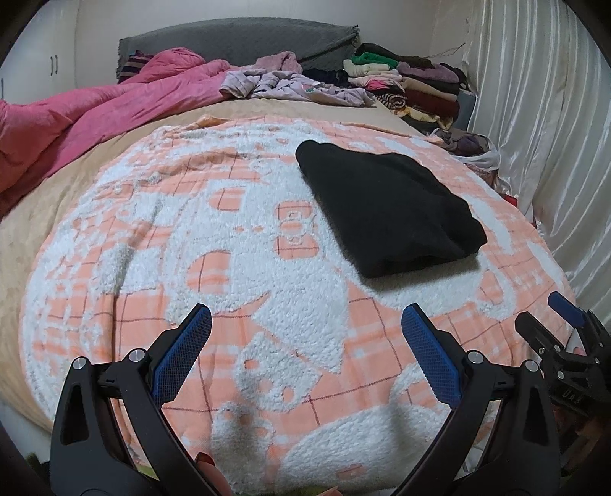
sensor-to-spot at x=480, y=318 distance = 20.3 centimetres
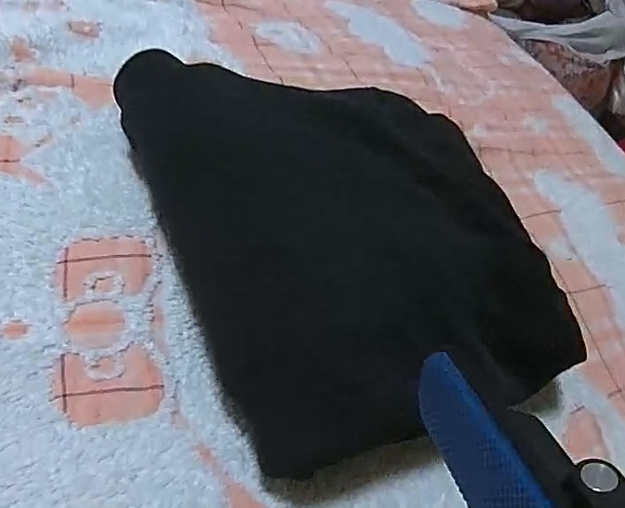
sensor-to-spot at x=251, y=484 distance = 22.2 centimetres
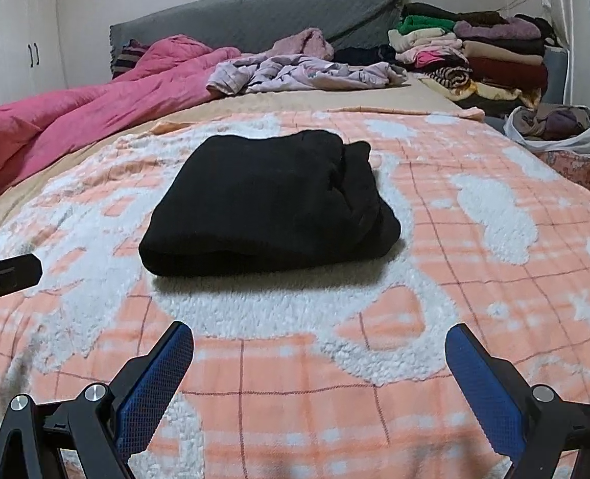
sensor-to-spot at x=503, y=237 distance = 25.2 centimetres
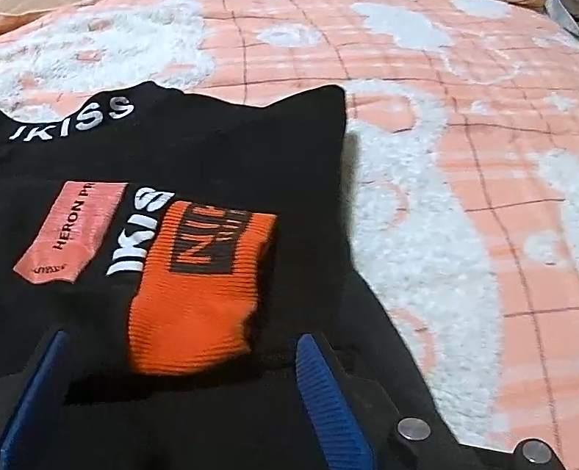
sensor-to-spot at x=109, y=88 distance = 33.9 centimetres
